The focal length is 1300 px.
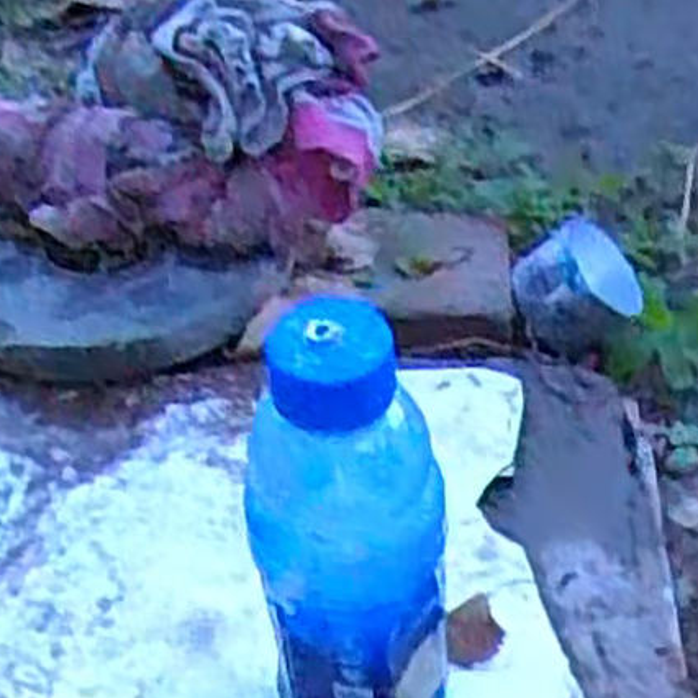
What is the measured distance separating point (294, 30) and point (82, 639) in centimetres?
32.2

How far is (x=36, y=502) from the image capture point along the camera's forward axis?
0.652 m

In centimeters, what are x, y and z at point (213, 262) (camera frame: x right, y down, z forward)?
(-7.5, -4.7, 74.0)

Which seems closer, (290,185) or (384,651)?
(384,651)

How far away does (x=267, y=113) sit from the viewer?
0.691 metres

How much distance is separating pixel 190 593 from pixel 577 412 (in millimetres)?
227

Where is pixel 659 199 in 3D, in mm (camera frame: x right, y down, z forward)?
(211, -101, 892)

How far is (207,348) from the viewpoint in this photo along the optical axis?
710 millimetres

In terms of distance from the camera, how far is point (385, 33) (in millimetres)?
1066

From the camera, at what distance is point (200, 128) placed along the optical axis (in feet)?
2.334

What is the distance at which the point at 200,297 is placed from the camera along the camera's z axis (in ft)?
2.383

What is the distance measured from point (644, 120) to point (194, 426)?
47.1 centimetres

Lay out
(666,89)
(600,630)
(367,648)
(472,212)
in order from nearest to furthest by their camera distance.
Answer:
(367,648) < (600,630) < (472,212) < (666,89)

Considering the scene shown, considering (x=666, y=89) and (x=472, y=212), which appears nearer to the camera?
(x=472, y=212)

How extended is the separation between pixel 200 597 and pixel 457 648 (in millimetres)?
122

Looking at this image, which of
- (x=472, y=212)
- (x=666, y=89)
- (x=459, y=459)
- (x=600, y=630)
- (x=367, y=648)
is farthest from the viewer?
(x=666, y=89)

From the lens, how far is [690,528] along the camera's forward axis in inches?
26.96

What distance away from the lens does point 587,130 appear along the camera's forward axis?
0.962 meters

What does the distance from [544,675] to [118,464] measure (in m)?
0.246

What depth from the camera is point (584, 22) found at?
43.04 inches

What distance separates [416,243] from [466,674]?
0.314 metres

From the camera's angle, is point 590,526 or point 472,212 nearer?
point 590,526

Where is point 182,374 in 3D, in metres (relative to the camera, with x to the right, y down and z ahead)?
(-0.089, 0.014, 0.704)
